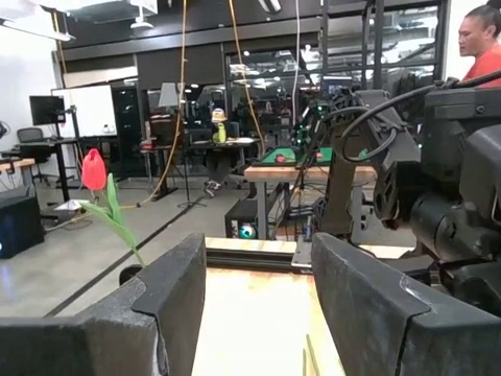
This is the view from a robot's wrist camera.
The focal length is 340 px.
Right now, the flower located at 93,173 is 15 in from the gripper tips.
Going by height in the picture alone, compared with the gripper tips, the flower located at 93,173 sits higher.
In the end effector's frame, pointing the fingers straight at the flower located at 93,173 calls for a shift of 7 in to the left and 3 in down.
